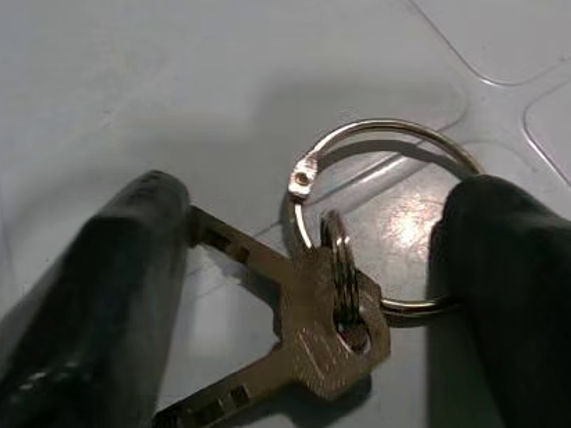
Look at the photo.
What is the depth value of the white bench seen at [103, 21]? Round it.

~14 centimeters.

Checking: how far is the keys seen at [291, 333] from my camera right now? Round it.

~9 centimeters.

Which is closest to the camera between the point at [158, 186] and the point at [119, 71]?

The point at [158, 186].

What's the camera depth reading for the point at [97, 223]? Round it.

~8 centimeters.

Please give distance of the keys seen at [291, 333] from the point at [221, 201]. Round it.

~3 centimeters.

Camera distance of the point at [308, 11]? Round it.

~15 centimeters.

